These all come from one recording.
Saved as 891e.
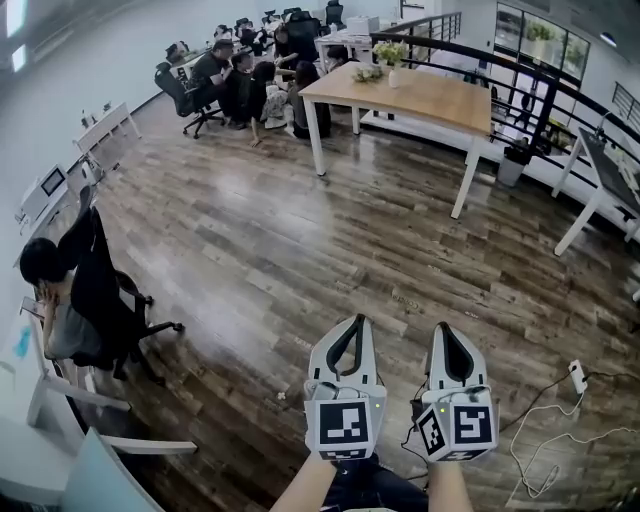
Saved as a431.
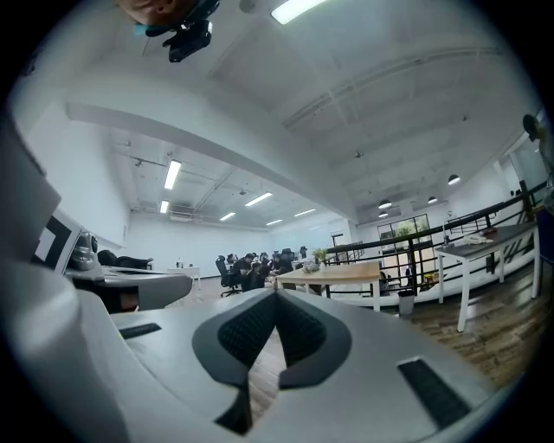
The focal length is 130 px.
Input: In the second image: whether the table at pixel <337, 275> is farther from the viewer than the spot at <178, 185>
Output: Nope.
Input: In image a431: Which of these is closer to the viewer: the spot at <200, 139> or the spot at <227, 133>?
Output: spot at <200, 139>
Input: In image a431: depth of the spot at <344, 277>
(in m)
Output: 1.15
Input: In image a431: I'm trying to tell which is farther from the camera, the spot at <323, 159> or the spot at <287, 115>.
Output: spot at <323, 159>
